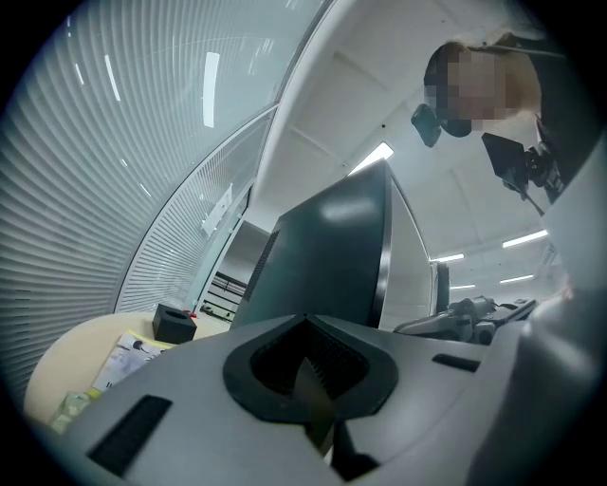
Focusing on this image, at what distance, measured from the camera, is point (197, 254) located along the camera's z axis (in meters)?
1.224

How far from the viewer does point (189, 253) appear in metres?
1.020

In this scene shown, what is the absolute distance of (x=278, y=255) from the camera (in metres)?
0.309

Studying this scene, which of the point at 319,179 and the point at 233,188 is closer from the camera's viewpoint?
the point at 233,188

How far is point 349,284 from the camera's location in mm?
141

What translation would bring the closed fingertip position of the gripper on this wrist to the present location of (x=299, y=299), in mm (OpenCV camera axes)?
(-13, 16, 67)

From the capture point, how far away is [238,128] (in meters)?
0.758

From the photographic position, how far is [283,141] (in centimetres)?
214.3

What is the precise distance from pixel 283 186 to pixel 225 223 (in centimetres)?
203.3

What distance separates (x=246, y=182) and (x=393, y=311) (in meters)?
1.984

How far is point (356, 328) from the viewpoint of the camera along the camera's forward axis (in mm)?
83

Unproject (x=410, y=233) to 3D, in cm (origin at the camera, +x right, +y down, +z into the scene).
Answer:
(23.1, -2.7, 26.8)

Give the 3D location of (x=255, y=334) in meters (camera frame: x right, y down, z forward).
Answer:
(-0.028, 0.053, 0.075)

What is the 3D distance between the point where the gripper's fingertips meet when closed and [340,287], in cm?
4.7

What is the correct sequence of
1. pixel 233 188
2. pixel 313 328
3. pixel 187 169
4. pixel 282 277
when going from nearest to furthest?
1. pixel 313 328
2. pixel 282 277
3. pixel 187 169
4. pixel 233 188

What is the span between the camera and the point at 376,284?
11.4 cm

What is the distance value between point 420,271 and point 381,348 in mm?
471

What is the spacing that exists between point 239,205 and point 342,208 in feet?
8.359

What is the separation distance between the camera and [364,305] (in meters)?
0.111

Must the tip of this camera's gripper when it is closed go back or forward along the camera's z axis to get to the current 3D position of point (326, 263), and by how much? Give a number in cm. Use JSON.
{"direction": "forward", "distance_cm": 6.1}

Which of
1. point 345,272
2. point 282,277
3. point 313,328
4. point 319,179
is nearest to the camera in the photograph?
point 313,328

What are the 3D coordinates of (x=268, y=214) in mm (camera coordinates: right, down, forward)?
(-829, -754, 3359)

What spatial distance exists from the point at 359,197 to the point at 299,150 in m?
2.904

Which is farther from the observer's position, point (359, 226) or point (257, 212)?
point (257, 212)

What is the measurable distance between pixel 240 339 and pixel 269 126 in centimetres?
173.3

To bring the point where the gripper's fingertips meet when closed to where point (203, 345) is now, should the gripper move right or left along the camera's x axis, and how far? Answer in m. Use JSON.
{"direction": "left", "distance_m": 0.059}

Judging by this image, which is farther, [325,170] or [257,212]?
[257,212]
